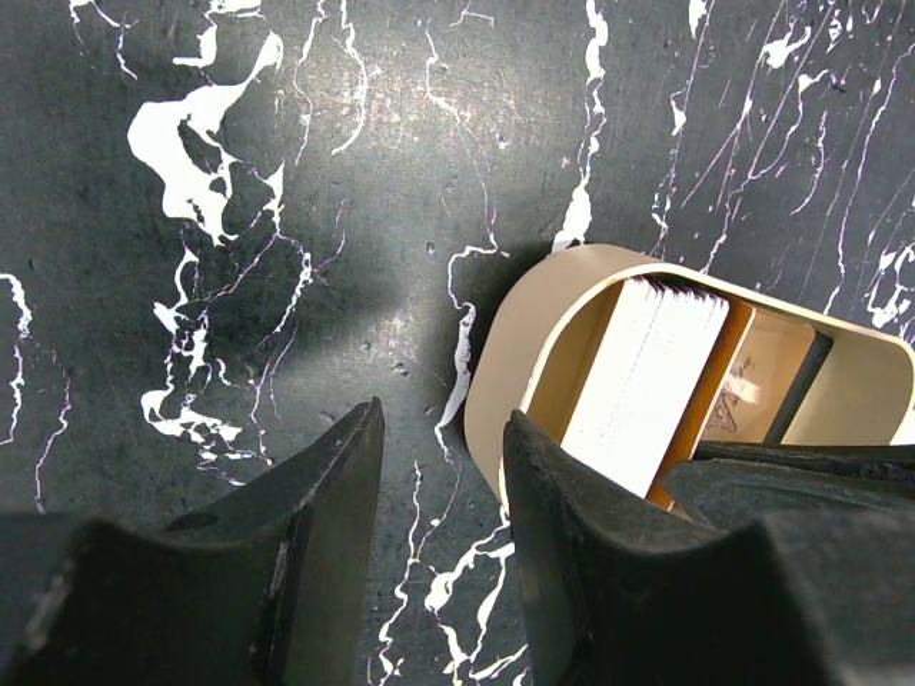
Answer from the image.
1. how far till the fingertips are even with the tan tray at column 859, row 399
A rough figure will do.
approximately 6 cm
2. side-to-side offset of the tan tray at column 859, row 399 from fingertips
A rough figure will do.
right 19 cm
